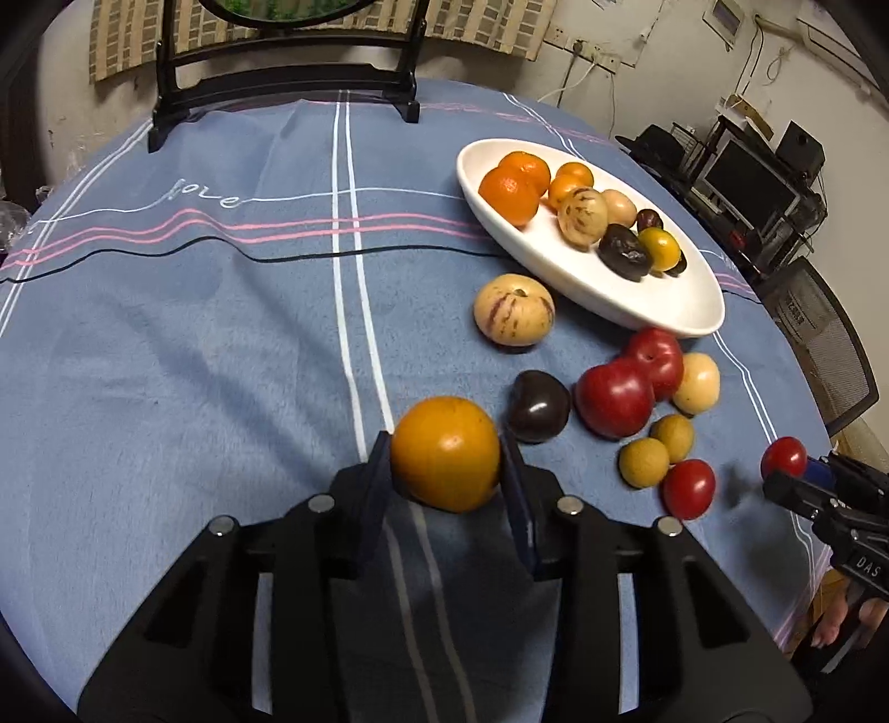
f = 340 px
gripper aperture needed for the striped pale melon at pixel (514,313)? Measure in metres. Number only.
0.040

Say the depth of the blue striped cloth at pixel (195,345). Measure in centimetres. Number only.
12.4

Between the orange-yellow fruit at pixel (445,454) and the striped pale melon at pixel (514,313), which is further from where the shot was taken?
striped pale melon

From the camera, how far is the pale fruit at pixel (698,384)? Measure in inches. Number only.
6.2

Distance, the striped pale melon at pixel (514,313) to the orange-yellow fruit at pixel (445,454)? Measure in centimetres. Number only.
8.1

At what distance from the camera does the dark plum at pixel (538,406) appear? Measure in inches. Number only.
5.3

